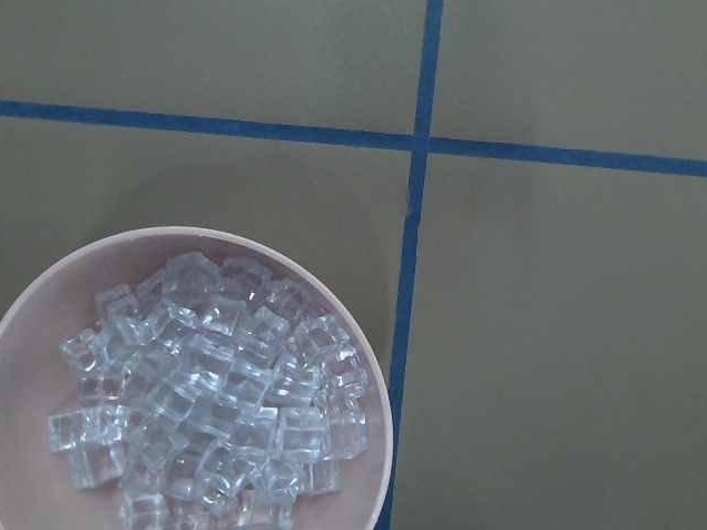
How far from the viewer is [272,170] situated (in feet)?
1.085

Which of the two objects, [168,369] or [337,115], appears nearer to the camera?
[168,369]

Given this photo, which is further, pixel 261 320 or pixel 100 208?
pixel 100 208

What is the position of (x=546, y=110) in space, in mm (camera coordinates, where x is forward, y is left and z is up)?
(325, -122, 97)

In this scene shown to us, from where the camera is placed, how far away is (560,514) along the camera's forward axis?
1.124 ft

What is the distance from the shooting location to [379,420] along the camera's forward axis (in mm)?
255

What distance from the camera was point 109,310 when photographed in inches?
11.29

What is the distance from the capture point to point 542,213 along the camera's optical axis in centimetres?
32.9

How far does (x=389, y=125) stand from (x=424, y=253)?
8.5 centimetres

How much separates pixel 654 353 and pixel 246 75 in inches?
12.53

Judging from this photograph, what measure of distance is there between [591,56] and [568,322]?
0.554 ft

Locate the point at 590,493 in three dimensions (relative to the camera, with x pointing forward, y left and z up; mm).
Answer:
(341, -157, -152)

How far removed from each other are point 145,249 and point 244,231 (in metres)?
0.082

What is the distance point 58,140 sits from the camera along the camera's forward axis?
1.092ft

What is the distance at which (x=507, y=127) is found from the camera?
1.069ft

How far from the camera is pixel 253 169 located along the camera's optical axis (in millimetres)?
331

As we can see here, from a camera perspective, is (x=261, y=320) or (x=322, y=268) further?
(x=322, y=268)

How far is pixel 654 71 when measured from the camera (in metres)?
0.321

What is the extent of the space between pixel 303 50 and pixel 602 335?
266 mm

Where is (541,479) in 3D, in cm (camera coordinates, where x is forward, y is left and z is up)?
(34.1, -12.5, -14.2)

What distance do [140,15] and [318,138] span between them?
0.138 meters
